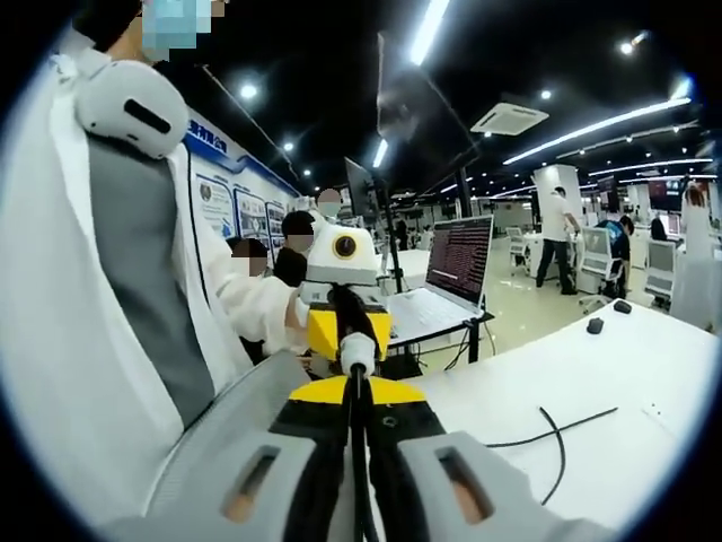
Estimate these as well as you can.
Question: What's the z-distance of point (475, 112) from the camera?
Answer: Depth: 230.4 cm.

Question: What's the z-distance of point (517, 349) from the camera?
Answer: Depth: 57.1 cm.

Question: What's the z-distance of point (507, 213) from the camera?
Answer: Depth: 484.1 cm.

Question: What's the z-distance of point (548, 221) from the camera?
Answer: Depth: 271.2 cm.

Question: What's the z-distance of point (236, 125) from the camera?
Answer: Depth: 246.0 cm.

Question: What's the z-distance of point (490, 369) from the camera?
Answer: Depth: 52.1 cm.

